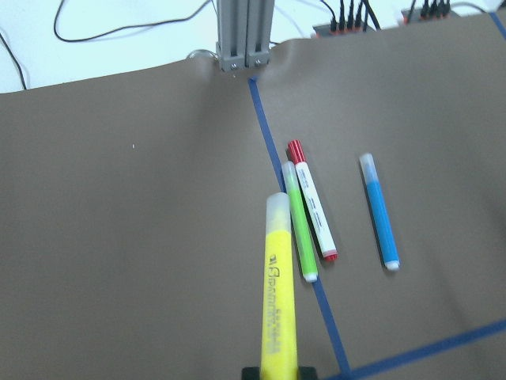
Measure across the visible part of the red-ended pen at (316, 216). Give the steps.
True span ~ 14.7 cm
Opposite edges: (292, 141), (331, 260)
Span in the image = sqrt((331 - 292)**2 + (260 - 141)**2) = 125 px
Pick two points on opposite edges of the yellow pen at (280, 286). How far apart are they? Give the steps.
True span ~ 1.5 cm
Opposite edges: (264, 286), (293, 286)
Span in the image = 293 - 264 = 29 px
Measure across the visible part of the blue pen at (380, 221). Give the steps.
True span ~ 14.1 cm
Opposite edges: (364, 153), (393, 270)
Span in the image = sqrt((393 - 364)**2 + (270 - 153)**2) = 121 px
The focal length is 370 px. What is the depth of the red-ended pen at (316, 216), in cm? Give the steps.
Distance from the camera = focal length * true span / span in the image = 370 * 14.7 / 125 = 43.5 cm
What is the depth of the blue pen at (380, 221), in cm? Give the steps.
Distance from the camera = focal length * true span / span in the image = 370 * 14.1 / 121 = 43.1 cm
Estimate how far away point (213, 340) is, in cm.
36.1
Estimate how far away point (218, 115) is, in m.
0.463
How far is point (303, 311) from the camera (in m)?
0.377
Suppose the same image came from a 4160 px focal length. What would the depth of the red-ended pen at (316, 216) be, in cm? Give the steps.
Distance from the camera = focal length * true span / span in the image = 4160 * 14.7 / 125 = 489.2 cm
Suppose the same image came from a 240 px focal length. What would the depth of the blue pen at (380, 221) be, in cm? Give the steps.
Distance from the camera = focal length * true span / span in the image = 240 * 14.1 / 121 = 28.0 cm
